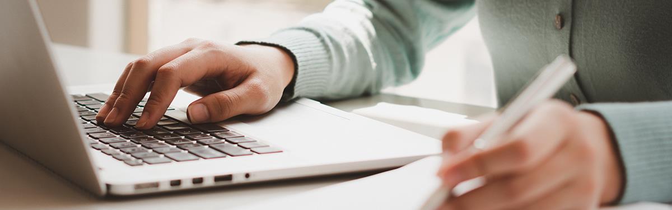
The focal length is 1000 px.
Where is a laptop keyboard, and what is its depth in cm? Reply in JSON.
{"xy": [162, 137], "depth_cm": 73.4}
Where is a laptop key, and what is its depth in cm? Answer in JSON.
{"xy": [231, 149], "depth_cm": 69.3}
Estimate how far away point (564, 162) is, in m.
0.53
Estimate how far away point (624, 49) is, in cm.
88.7
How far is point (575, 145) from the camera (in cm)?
53.6
